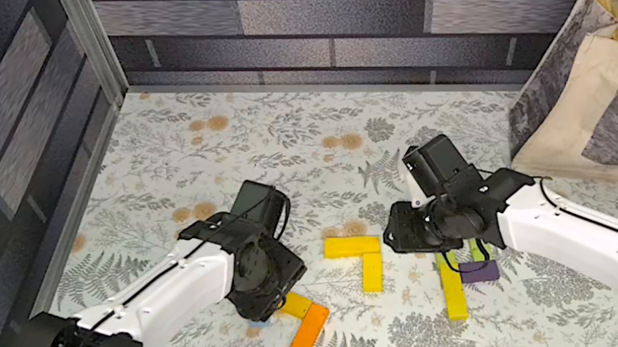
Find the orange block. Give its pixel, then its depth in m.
(306, 338), 0.908 m
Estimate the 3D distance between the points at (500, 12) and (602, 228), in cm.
65.7
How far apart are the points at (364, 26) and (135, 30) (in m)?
0.440
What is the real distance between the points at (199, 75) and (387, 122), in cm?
40.8
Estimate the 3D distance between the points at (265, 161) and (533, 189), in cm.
60.4
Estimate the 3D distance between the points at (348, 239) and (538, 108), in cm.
42.0
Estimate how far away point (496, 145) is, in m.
1.147
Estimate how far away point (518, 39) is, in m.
1.195
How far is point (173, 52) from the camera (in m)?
1.208
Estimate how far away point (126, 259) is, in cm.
99.3
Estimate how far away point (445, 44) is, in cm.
120.1
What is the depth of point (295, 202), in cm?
106.6
